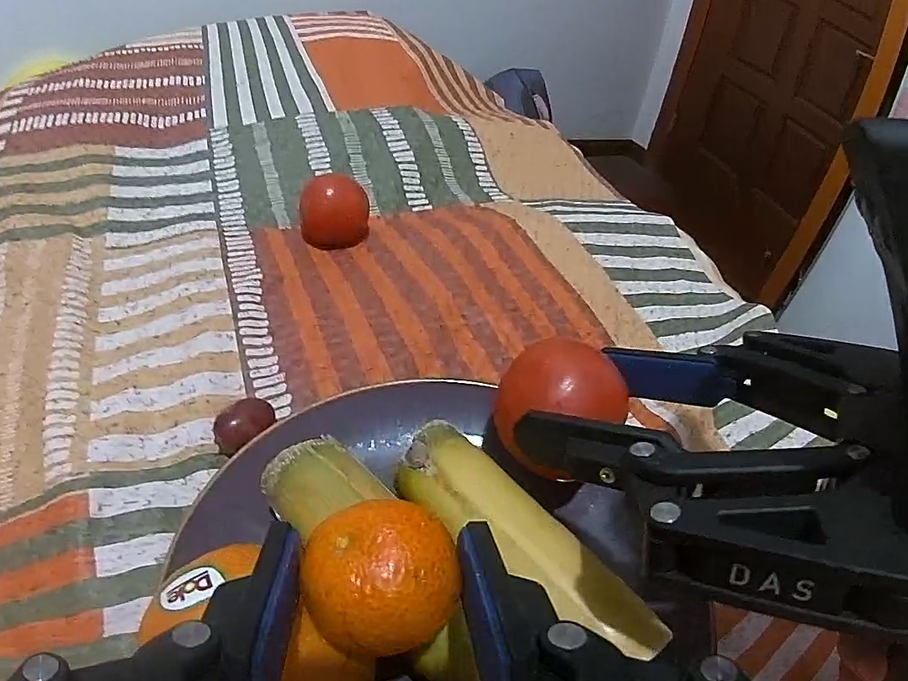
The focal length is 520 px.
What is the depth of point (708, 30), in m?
1.25
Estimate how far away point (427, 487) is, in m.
0.17
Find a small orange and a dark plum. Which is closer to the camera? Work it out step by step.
Small orange: at (381, 577), depth ≈ 9.9 cm
Dark plum: at (244, 420), depth ≈ 20.3 cm
Depths: 9.9 < 20.3
Answer: small orange
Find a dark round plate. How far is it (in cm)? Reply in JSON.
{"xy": [372, 415], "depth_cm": 21.1}
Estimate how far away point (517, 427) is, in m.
0.16
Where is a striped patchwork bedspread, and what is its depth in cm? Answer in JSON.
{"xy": [44, 333], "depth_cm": 23.3}
